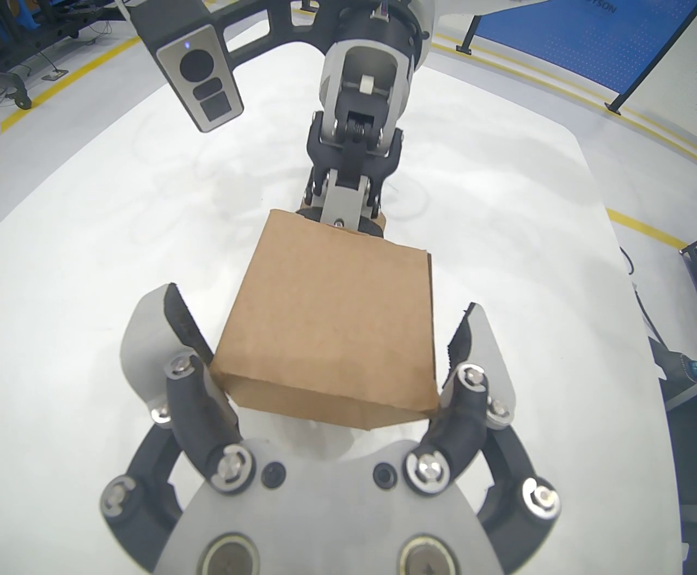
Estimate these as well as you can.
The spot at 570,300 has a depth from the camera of 242 millimetres.
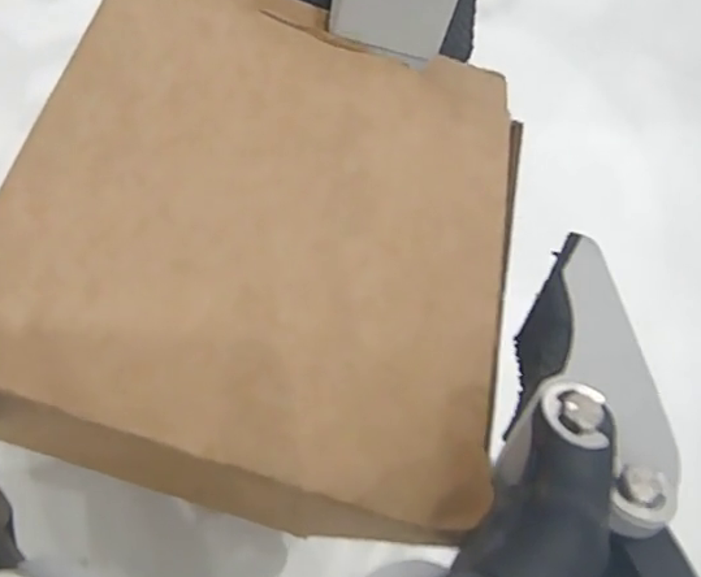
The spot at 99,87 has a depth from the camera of 94 millimetres.
